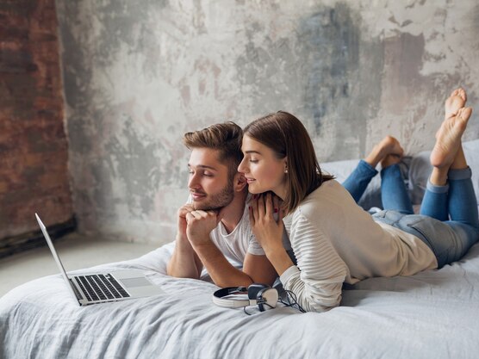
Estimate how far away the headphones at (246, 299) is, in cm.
154.5
